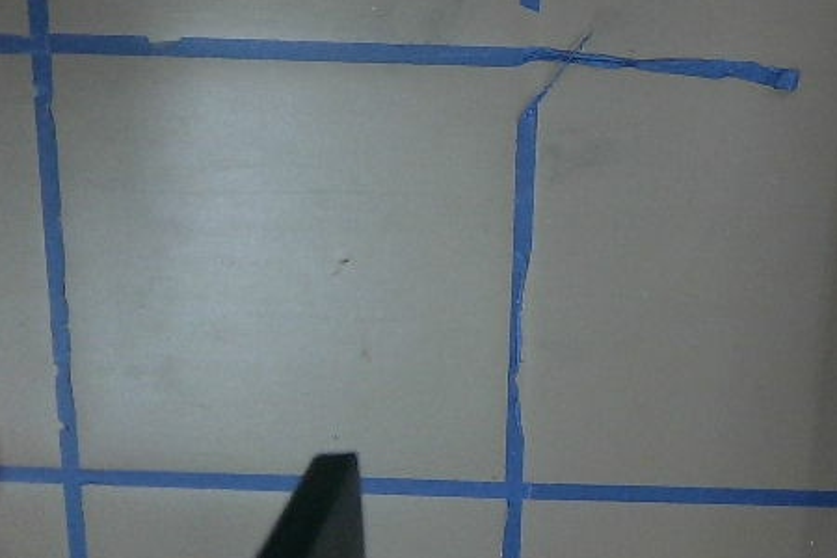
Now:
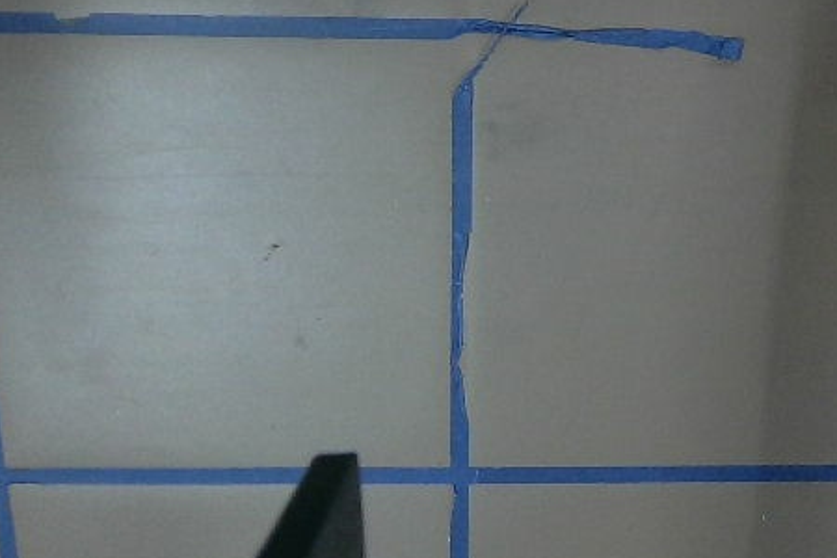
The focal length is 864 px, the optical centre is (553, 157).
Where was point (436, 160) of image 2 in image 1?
[500, 182]
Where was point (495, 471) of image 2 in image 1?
[548, 487]
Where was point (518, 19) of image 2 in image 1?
[582, 48]
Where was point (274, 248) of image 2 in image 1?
[343, 263]
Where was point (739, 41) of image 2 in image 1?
[795, 73]
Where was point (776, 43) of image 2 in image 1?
[831, 75]
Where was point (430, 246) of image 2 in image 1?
[492, 264]
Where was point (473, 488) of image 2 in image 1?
[526, 503]
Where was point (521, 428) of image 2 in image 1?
[575, 446]
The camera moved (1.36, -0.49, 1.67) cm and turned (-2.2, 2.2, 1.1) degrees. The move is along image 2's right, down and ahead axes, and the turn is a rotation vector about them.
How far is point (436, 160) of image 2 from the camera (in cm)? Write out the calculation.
In image 1: (500, 182)
Lens distortion: small
With the camera's turn undone = (500, 182) rotated by (2.2, -2.2, -1.1) degrees = (467, 150)
Shift in x = 467 - 436 = 31 px
Pixels from centre = 467 - 553 = -86 px
Depth = (focal length × move right - pixels from centre × move ahead) / shift = (864 × 1.36 - (-86) × 1.67) / 31 = (1175.04 - (-143.62)) / 31 = 1318.66 / 31 = 42.5 cm
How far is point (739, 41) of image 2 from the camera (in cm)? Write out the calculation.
In image 1: (795, 73)
Lens distortion: small
With the camera's turn undone = (795, 73) rotated by (2.2, -2.2, -1.1) degrees = (759, 36)
Shift in x = 759 - 739 = 20 px
Pixels from centre = 759 - 553 = 206 px
Depth = (focal length × move right - pixels from centre × move ahead) / shift = (864 × 1.36 - 206 × 1.67) / 20 = (1175.04 - 344.02) / 20 = 831.02 / 20 = 41.6 cm
